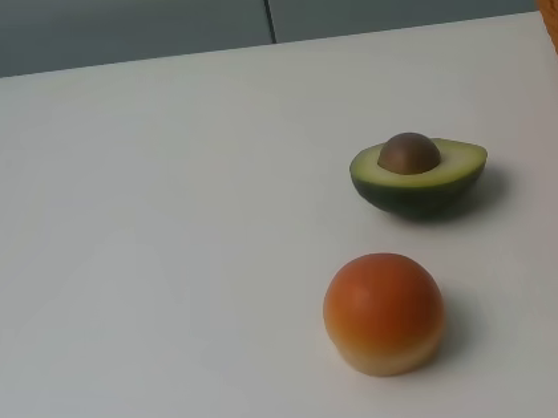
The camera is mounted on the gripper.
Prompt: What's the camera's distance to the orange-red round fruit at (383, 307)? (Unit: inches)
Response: 17 in

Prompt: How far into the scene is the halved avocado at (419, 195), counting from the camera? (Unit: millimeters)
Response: 497 mm

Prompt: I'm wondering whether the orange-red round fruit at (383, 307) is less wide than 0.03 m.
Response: nope

